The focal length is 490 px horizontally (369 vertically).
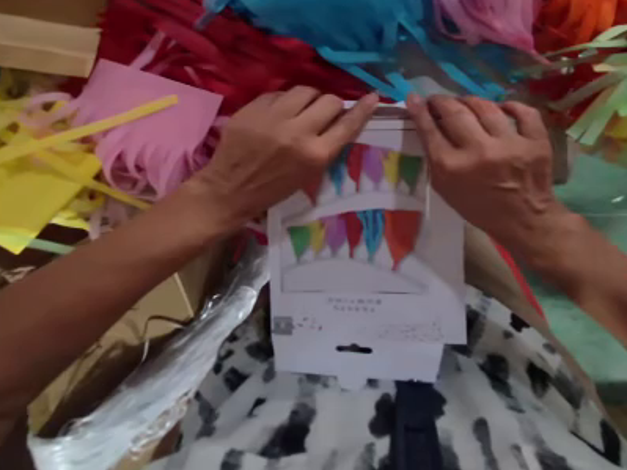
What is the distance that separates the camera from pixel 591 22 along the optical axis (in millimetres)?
338

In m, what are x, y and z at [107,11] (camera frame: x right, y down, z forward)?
(-0.171, -0.233, 0.353)

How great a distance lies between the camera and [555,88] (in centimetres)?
36.4

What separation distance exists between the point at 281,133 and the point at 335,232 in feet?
0.529

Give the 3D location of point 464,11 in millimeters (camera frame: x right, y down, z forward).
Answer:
(112, -209, 316)

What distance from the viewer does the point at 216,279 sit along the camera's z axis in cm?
95.4

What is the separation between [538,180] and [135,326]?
62.6 centimetres

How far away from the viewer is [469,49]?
0.364 metres

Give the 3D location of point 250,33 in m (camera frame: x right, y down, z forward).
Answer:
(-0.048, -0.193, 0.331)

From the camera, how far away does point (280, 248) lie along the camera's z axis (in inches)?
18.43

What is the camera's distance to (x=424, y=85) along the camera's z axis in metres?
0.388

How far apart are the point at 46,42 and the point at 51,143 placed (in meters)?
0.107

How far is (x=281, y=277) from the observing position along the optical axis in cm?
48.5

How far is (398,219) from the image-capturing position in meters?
0.452

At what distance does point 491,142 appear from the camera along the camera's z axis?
32.8 cm
